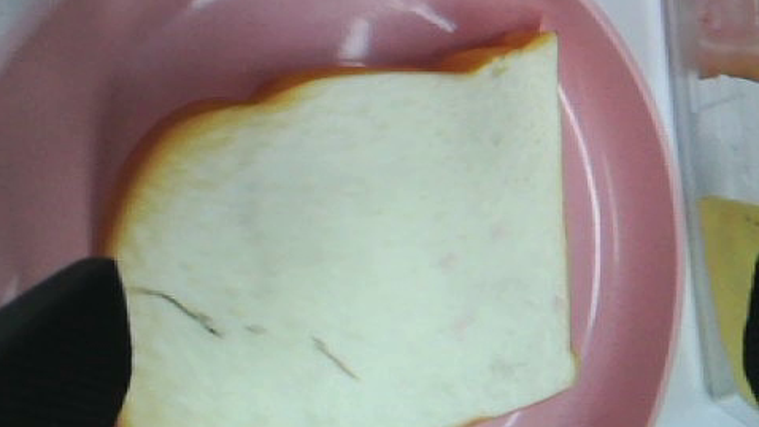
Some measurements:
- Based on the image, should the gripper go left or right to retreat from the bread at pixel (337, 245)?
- Right
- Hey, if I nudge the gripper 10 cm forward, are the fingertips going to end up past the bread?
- Yes
